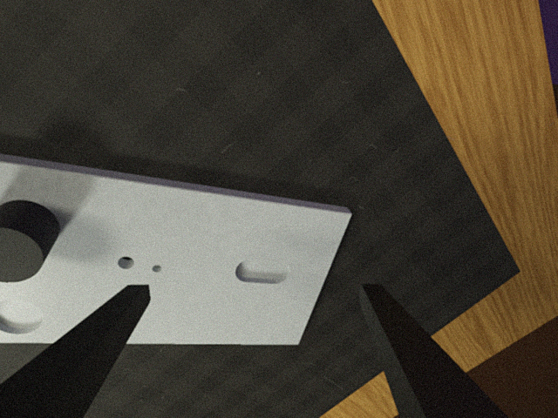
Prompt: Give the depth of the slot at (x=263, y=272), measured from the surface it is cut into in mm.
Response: 5

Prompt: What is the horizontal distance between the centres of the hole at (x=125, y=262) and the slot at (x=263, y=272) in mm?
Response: 77

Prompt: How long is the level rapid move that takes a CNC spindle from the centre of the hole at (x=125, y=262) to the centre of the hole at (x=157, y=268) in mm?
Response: 16

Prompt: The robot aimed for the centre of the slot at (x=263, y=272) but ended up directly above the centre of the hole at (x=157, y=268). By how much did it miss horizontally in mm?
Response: 61

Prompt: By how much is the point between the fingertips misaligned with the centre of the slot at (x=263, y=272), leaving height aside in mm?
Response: 53

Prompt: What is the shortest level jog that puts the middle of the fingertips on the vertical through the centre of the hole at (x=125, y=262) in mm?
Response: 66

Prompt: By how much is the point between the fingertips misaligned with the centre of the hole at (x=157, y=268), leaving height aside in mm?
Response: 57

